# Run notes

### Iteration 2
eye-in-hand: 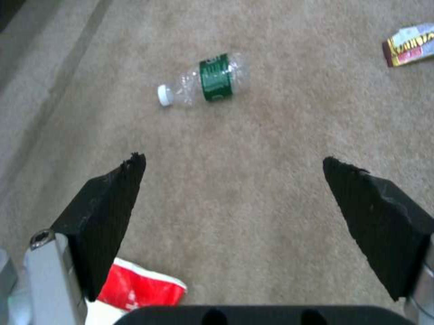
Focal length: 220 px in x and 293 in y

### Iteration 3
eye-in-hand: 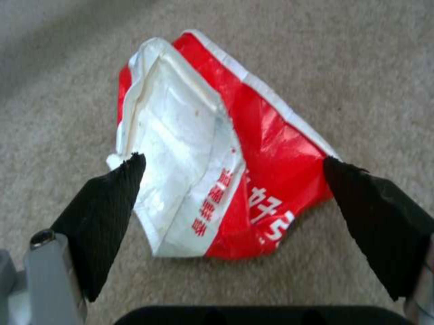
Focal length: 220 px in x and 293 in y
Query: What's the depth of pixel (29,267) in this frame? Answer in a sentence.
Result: From where the picture was taken, pixel (29,267) is about 6.1 centimetres away.
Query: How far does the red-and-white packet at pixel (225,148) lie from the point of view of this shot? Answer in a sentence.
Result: The camera is separated from the red-and-white packet at pixel (225,148) by 11.7 centimetres.
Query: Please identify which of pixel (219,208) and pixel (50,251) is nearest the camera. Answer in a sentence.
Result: Of pixel (50,251) and pixel (219,208), the one nearer the lens is pixel (50,251).
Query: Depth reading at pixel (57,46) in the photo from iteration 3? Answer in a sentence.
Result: In camera coordinates, pixel (57,46) in the photo from iteration 3 has a depth of 23.3 centimetres.
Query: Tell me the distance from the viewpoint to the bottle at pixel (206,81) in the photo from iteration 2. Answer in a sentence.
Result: Looking through the camera, the bottle at pixel (206,81) in the photo from iteration 2 is about 40.7 centimetres away.
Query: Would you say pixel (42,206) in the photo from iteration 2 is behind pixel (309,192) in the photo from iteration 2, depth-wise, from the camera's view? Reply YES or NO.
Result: YES
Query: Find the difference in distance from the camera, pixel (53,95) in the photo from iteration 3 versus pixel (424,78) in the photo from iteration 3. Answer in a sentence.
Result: The depth of pixel (53,95) in the photo from iteration 3 minus the depth of pixel (424,78) in the photo from iteration 3 comes out to 3.8 centimetres.
